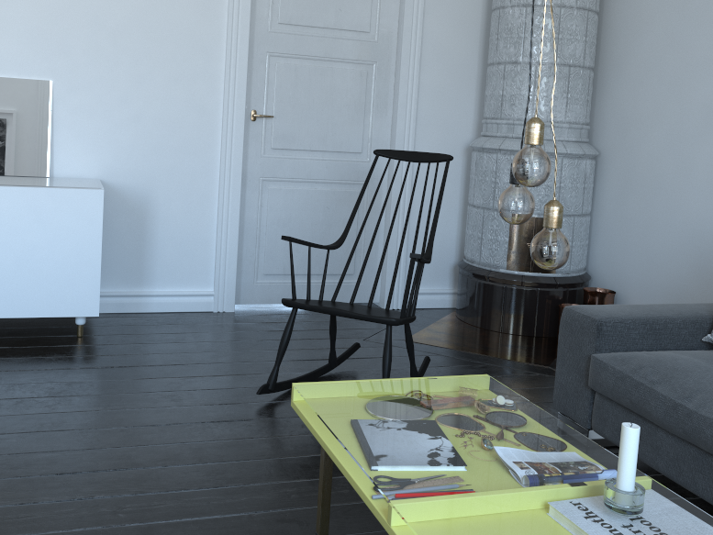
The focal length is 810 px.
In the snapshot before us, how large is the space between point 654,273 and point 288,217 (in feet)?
6.66

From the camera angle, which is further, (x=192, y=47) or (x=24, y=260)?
(x=192, y=47)

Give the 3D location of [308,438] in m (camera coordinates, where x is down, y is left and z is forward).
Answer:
(0.60, 0.17, 2.92)

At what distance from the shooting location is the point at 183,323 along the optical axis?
14.2 ft

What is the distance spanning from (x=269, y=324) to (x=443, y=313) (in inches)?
45.2

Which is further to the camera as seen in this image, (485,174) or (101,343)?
(485,174)

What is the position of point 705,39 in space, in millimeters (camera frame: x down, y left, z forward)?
(-1113, -1705, 3921)

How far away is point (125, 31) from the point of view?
417 centimetres

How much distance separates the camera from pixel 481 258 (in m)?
4.66

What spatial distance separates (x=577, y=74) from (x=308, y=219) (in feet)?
5.69

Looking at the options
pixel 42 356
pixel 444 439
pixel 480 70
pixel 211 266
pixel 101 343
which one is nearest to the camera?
pixel 42 356

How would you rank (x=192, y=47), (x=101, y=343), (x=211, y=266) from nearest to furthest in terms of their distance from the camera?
(x=101, y=343) < (x=192, y=47) < (x=211, y=266)

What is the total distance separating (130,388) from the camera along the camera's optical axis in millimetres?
3281

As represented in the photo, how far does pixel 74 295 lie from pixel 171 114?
1.15 m

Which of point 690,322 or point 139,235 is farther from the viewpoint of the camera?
point 139,235

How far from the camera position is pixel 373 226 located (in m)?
4.93

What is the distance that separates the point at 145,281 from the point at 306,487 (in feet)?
7.43

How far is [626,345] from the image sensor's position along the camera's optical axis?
117 inches

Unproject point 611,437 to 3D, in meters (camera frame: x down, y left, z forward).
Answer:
(0.57, -0.87, 2.86)

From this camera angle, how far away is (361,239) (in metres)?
4.93

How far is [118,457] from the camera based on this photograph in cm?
264

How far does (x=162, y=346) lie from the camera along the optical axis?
12.7 feet

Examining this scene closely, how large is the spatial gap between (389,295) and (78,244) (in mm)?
1486
